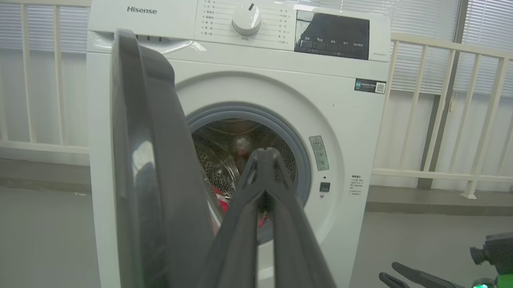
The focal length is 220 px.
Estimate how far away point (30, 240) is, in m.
0.81
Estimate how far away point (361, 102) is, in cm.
44.7
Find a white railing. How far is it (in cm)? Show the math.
Pixel: (474, 177)
Opposite edges: (463, 180), (483, 47)
Size in pixels = sqrt((483 - 463)**2 + (180 - 47)**2) = 134 px
Physical size ~ 77.3 cm
Distance = focal length * physical size / size in pixels = 220 * 77.3 / 134 = 126.9 cm
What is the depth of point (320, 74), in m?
0.44
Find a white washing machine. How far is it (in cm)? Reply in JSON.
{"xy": [279, 63], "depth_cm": 43.3}
